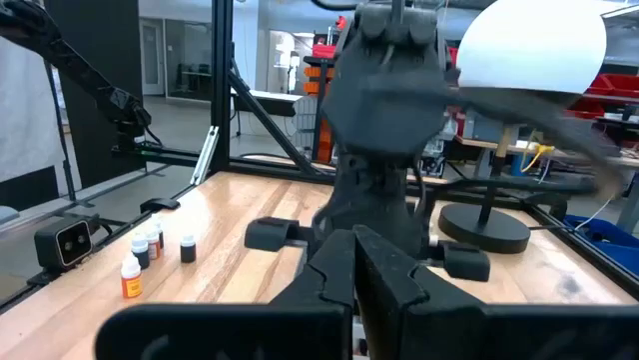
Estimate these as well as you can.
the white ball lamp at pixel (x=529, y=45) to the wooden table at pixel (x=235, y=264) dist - 50.2 cm
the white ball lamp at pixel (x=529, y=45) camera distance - 44.9 cm
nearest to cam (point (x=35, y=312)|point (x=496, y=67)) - Point (x=35, y=312)
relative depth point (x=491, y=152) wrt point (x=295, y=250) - 198.6 cm
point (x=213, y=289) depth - 37.3 cm
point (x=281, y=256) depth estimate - 45.5 cm
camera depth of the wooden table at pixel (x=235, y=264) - 42.5 cm
